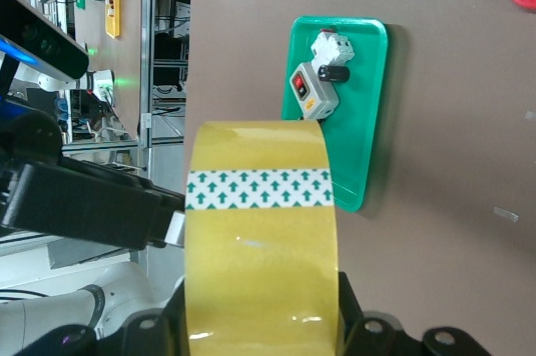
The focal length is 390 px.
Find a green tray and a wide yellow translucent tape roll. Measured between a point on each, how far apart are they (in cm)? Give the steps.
Green tray: pixel (350, 128), depth ≈ 71.7 cm
Wide yellow translucent tape roll: pixel (260, 251), depth ≈ 12.2 cm
Gap in the image plane ≈ 13.2 cm
Depth gap = 71.7 - 12.2 = 59.5 cm
Straight-line distance = sqrt(gap in the image plane^2 + depth gap^2) = sqrt(13.2^2 + 59.5^2) = 60.9 cm
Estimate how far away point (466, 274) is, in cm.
54.8
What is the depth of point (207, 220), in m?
0.123
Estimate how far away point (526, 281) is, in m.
0.481
